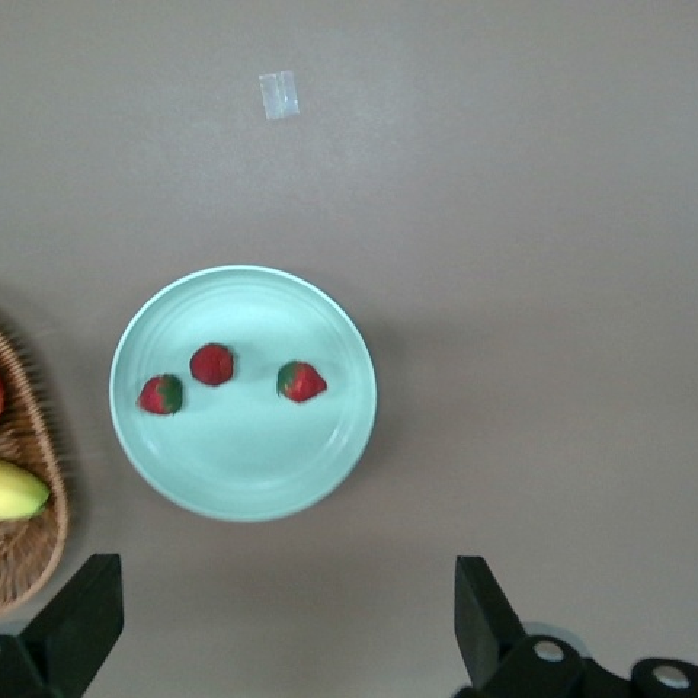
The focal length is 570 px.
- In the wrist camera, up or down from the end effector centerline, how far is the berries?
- 1.3 inches up
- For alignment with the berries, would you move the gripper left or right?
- Left
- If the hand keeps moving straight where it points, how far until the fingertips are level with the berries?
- 9.9 inches
